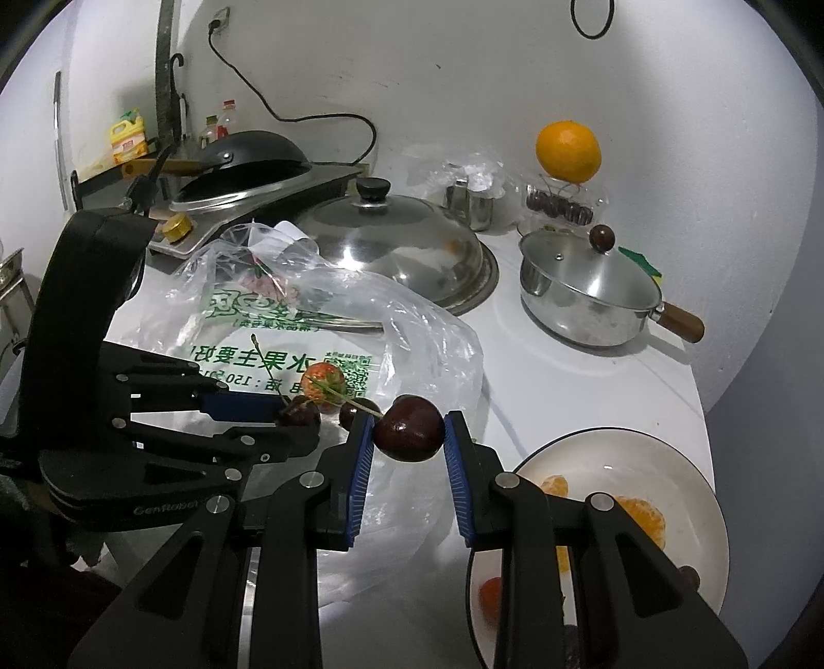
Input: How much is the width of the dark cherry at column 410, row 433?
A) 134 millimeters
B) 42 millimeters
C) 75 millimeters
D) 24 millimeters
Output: D) 24 millimeters
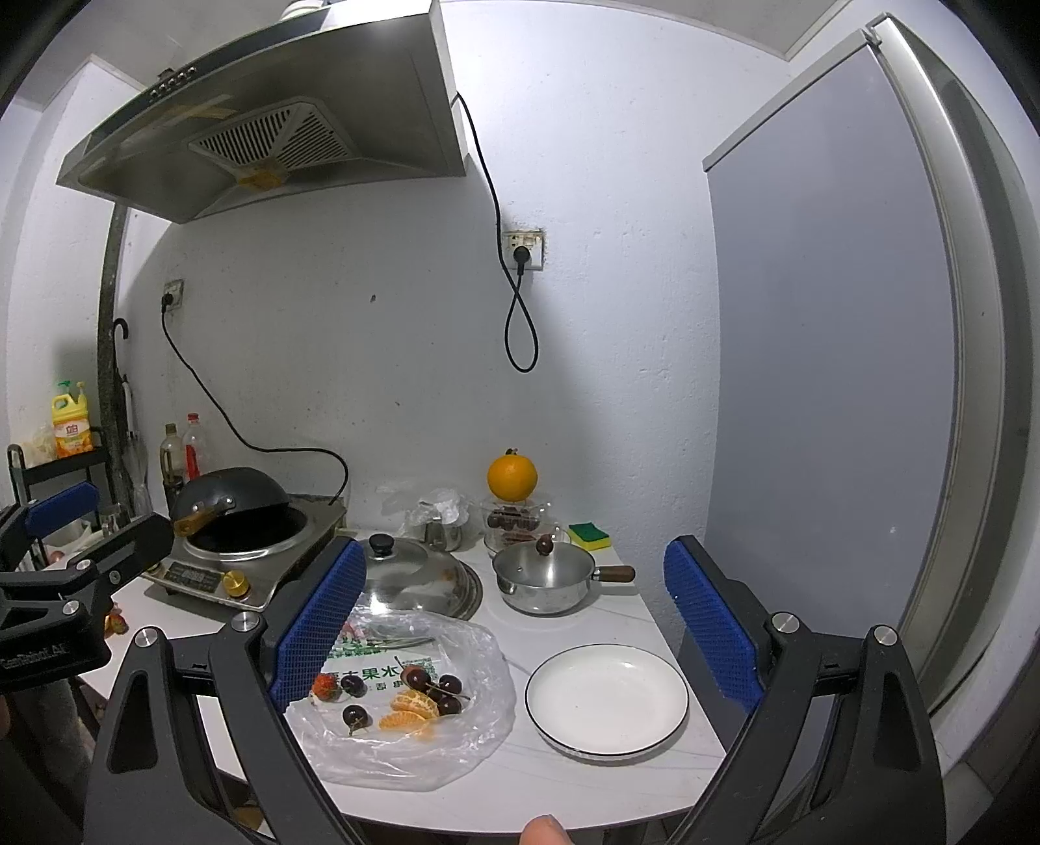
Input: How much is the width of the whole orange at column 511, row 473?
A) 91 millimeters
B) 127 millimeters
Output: A) 91 millimeters
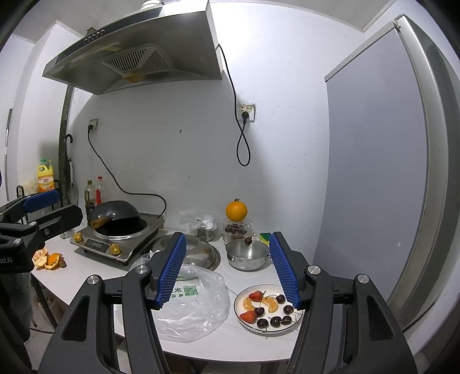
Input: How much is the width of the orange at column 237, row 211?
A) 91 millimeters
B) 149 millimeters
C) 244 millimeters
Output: A) 91 millimeters
